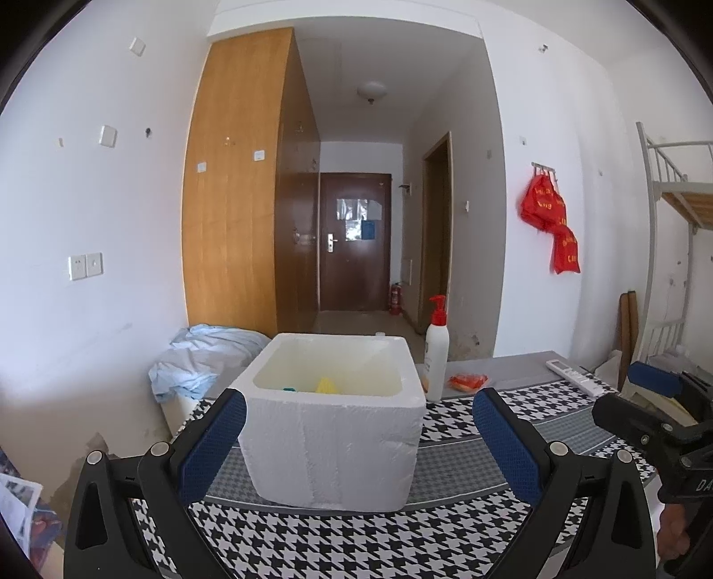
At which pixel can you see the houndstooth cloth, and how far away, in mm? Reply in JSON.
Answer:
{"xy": [356, 538], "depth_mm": 219}

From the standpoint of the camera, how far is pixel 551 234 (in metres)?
1.34

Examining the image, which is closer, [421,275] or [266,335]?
[266,335]

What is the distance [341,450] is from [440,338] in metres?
0.30

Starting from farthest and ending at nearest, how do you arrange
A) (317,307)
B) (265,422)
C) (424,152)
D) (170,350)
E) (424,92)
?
1. (317,307)
2. (424,152)
3. (424,92)
4. (170,350)
5. (265,422)

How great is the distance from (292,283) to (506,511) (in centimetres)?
194.5

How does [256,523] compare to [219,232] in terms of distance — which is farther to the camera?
[219,232]

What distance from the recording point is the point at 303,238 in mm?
2440

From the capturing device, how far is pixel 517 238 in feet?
4.41

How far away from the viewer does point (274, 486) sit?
0.25 metres

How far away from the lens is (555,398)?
0.46 meters

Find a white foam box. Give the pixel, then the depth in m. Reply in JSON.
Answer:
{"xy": [332, 427], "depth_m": 0.221}

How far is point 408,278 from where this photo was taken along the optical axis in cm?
354.3

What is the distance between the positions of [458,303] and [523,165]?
1.15 m

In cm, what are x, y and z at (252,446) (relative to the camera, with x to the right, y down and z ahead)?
(-10.5, 13.5, 23.2)

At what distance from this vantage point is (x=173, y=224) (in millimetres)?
1230

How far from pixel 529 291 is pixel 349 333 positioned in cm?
208.7

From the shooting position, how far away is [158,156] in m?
0.95

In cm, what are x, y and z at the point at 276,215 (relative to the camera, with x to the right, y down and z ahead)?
(-45.8, -52.4, 141.8)
